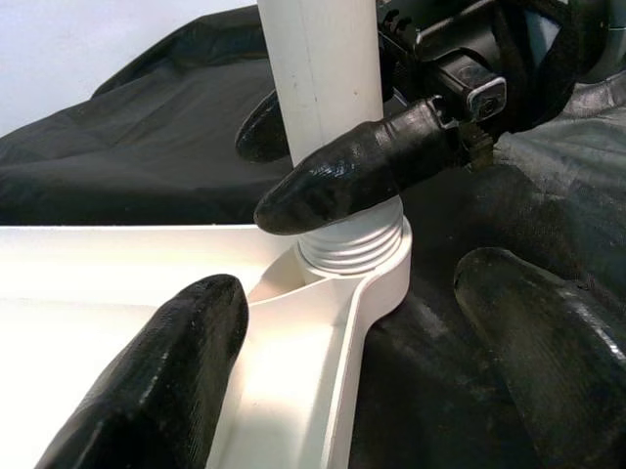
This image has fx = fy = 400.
Question: Can you see a socket? Answer yes or no.
Answer: yes

Question: What's the range from the camera to the spot at [336, 151]?
Answer: Depth: 13.1 cm.

